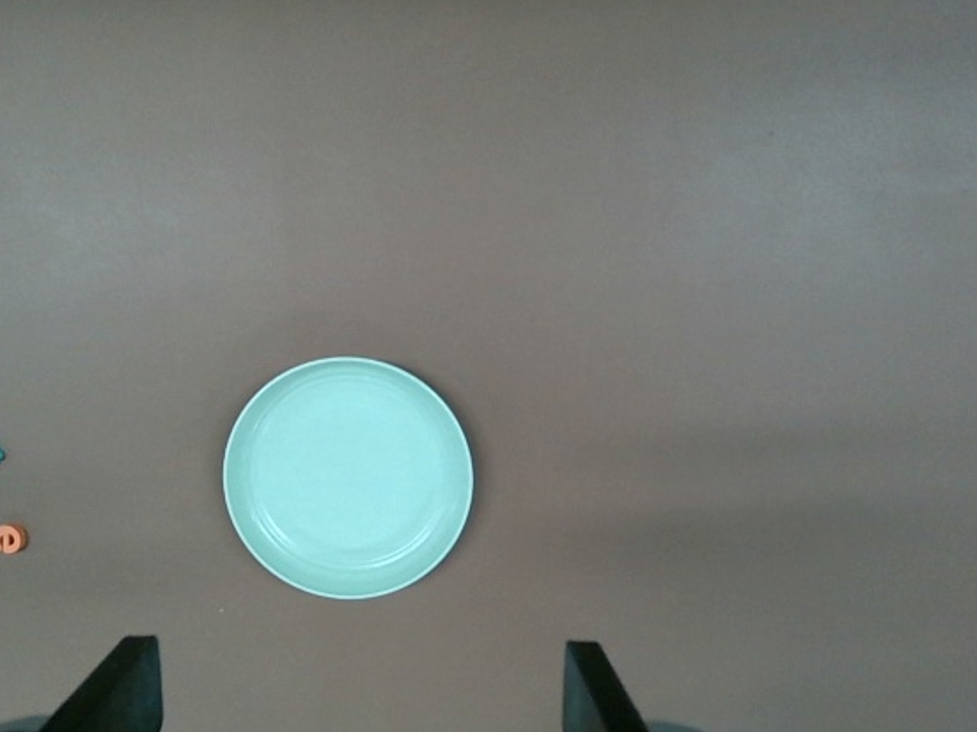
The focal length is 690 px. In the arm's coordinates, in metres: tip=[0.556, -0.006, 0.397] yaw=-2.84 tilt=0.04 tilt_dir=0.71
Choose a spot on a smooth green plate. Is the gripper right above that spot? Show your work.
Smooth green plate: at (348, 461)
Where the gripper would land: (414, 417)
Error right in the image ≈ -0.055 m
Error up in the image ≈ -0.037 m
Image right, in the arm's axes = (cos(yaw), sin(yaw)) = (cos(-2.84), sin(-2.84)) = (-0.955, -0.297)
Image up, in the arm's axes = (-sin(yaw), cos(yaw)) = (0.297, -0.955)
Move = error right × image right + error up × image up = -0.055 × (-0.955, -0.297) + (-0.037) × (0.297, -0.955) = (0.042, 0.052) m
Target = tip + move = (0.556, -0.006) + (0.042, 0.052) = (0.598, 0.046) m
Distance to move = √(0.042² + 0.052²) = 0.067 m
Lined up (within 0.02 m)? 0.067 ≥ 0.02, so no
